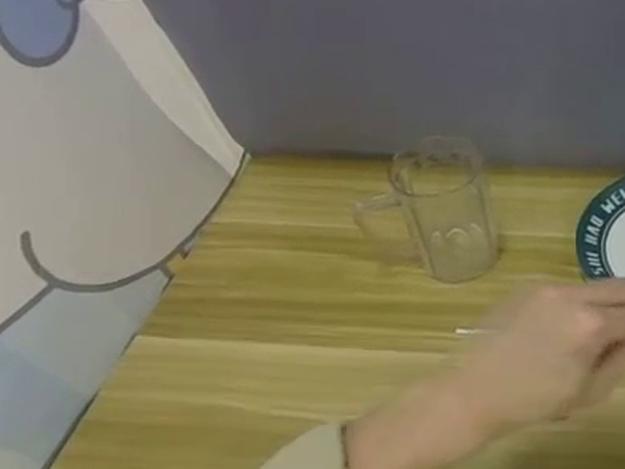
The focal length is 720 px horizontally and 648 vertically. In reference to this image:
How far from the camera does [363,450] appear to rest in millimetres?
384

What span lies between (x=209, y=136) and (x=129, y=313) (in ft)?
0.622

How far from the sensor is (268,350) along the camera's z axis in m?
0.641

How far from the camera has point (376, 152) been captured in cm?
79.0

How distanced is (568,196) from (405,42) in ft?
0.790

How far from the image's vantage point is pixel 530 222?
0.671 m

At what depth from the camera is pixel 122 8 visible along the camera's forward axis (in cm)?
64.3

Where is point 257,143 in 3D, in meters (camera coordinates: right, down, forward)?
(-0.055, -0.108, 0.830)

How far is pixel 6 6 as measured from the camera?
1.810ft

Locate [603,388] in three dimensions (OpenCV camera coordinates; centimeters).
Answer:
(14.9, 9.4, 36.8)

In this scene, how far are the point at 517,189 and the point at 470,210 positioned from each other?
11.2cm

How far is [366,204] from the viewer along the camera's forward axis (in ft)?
2.003

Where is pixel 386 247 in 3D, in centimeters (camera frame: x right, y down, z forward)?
(6.1, 1.3, 63.3)

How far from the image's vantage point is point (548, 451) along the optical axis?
51.1cm

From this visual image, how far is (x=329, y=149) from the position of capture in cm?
81.3
